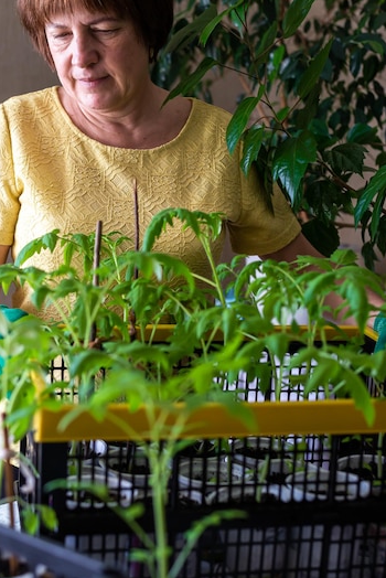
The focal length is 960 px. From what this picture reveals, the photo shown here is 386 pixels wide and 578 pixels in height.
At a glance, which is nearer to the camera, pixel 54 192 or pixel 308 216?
pixel 54 192

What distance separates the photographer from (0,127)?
1577mm

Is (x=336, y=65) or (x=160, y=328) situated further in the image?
(x=336, y=65)

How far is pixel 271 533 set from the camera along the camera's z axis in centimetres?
91

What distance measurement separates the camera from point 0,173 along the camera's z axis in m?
1.55

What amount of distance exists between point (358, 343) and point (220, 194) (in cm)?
61

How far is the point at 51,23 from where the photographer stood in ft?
4.78

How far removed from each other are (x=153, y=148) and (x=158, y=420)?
93 cm

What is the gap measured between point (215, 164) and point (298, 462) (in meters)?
0.71

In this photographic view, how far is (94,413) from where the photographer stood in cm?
73

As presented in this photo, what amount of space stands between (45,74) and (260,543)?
1403mm

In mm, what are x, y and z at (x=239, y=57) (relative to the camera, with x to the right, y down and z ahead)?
(118, -580, 2412)

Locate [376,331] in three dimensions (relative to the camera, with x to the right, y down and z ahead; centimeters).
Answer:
(24, 5, 123)

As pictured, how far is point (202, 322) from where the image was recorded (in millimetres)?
926

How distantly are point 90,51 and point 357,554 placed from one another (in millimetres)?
869

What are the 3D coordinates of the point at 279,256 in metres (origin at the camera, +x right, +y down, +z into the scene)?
(0.15, -0.06, 1.70)

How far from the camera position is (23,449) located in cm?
111

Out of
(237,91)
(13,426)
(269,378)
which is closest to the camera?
(13,426)

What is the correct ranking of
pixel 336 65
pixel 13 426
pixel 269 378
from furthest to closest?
pixel 336 65 > pixel 269 378 > pixel 13 426

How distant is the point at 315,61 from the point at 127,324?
597mm

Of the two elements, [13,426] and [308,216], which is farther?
[308,216]

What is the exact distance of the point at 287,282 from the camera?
1052mm

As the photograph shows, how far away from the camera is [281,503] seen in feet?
2.93
